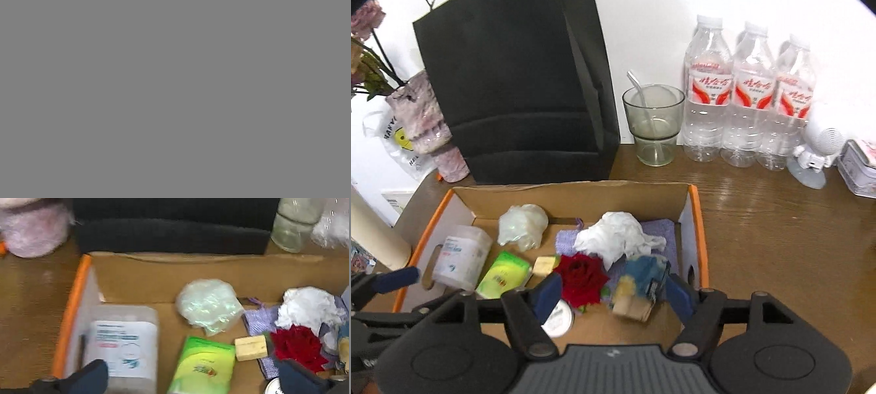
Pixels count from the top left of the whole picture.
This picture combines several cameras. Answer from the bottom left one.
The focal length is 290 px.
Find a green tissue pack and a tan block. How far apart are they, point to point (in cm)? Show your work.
Green tissue pack: pixel (202, 372), depth ~ 24.5 cm
Tan block: pixel (250, 348), depth ~ 27.7 cm
Gap in the image plane ~ 5.0 cm
Depth gap = 27.7 - 24.5 = 3.2 cm
Distance = sqrt(gap in the image plane**2 + depth gap**2) = sqrt(5.0**2 + 3.2**2) = 5.9 cm
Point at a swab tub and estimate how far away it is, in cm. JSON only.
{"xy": [122, 353], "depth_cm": 22.8}
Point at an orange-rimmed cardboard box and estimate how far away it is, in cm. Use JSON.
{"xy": [72, 311], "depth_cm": 22.1}
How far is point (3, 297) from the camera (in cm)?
31.4
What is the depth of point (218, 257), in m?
0.291
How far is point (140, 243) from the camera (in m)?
0.359
